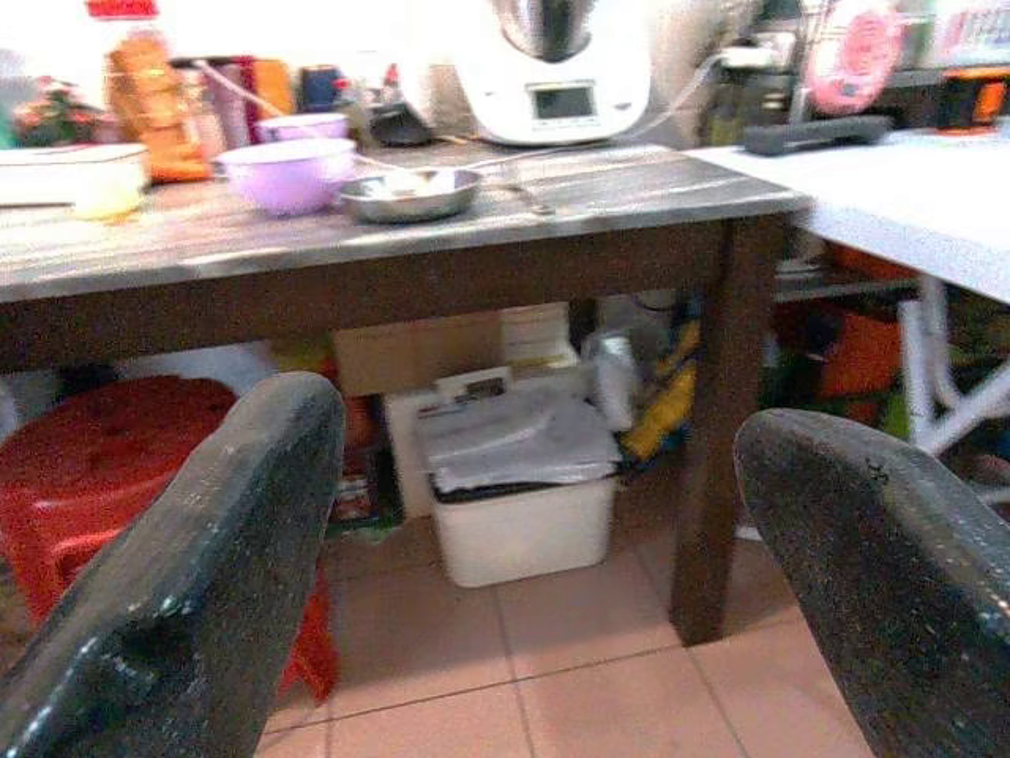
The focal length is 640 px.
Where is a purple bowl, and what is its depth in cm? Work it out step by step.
Pixel: (303, 125)
Edge pixels: (256, 129), (347, 124)
Size in the image = sqrt((347 - 256)^2 + (129 - 124)^2) = 91 px
Physical size: about 13.5 cm
Depth = focal length * physical size / size in the image = 640 * 13.5 / 91 = 94.9 cm
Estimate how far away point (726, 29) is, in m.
1.070
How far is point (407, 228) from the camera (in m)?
0.609
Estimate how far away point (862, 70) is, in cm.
91.2
